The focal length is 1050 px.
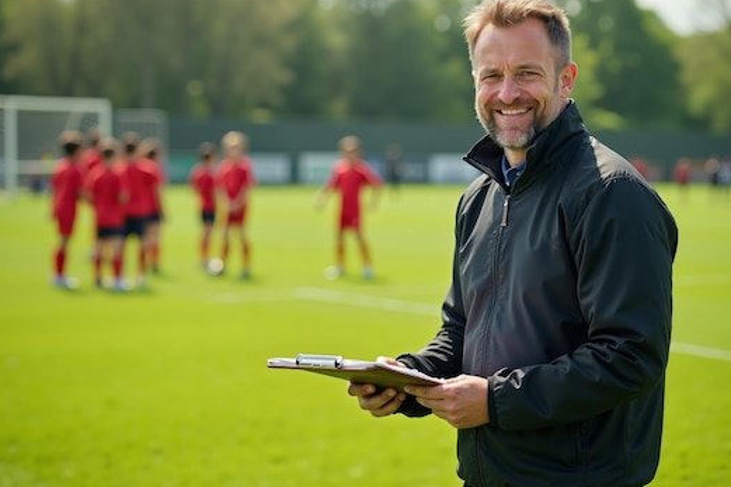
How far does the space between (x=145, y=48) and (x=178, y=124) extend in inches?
696

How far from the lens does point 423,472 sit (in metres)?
7.23

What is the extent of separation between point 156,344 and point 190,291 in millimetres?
5196

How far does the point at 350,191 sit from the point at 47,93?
53.8 metres

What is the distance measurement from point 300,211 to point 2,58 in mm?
36544

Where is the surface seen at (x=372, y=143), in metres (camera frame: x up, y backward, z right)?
(6.36, -67.31, 0.45)

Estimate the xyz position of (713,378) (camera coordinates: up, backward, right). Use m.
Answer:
(-1.26, -9.82, 3.26)

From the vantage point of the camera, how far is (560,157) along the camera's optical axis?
10.3ft

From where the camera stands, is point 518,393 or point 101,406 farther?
point 101,406

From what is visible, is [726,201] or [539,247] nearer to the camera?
[539,247]

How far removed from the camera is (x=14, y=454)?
7584 millimetres

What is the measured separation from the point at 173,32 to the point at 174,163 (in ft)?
73.0

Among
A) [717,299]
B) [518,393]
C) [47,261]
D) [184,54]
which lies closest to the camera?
[518,393]

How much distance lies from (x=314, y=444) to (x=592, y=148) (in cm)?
518

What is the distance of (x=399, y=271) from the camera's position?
1963 centimetres

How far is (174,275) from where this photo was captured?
19438mm

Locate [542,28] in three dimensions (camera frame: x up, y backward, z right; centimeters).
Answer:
(65, -316, 53)

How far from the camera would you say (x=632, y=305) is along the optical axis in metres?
2.87

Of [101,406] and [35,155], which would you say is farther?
[35,155]

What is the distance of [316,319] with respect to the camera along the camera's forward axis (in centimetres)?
1384

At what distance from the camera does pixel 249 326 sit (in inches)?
524

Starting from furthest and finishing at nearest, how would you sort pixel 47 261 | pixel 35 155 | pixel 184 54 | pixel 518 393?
pixel 184 54
pixel 35 155
pixel 47 261
pixel 518 393

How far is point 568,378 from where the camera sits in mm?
2914
